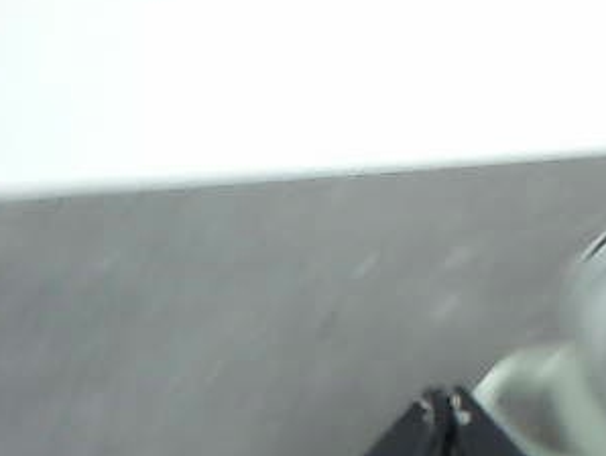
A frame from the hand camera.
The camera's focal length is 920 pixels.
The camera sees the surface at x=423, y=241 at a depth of 26 inches.
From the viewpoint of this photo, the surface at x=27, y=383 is 22 inches away.
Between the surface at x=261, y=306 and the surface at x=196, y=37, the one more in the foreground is the surface at x=261, y=306.
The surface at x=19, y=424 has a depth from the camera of 20 inches.
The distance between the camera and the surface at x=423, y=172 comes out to 31 inches.
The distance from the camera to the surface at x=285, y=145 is 32 inches.
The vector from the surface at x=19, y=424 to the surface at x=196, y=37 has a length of 15 inches.
